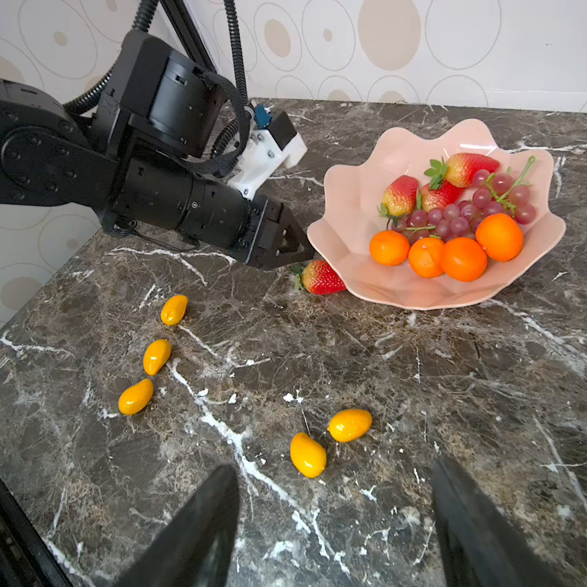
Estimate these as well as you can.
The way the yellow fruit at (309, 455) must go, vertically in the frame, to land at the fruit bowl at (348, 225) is up.
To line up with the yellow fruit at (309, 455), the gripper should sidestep left.
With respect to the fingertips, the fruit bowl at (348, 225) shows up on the right side of the frame.
